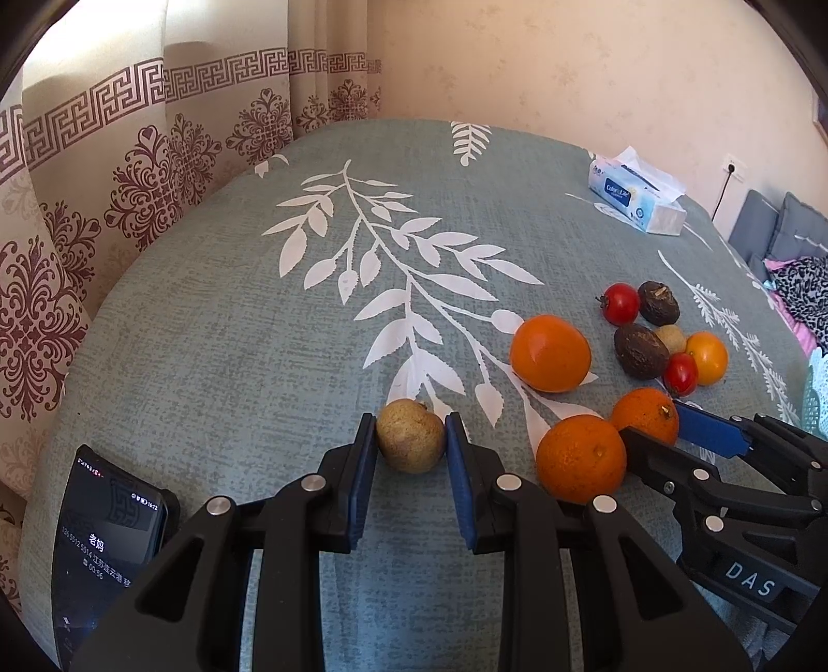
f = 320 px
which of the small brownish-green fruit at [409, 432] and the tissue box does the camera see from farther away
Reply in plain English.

The tissue box is the farther one.

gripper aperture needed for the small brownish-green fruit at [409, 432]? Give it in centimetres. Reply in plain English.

Around 2.4 cm, I'd say.

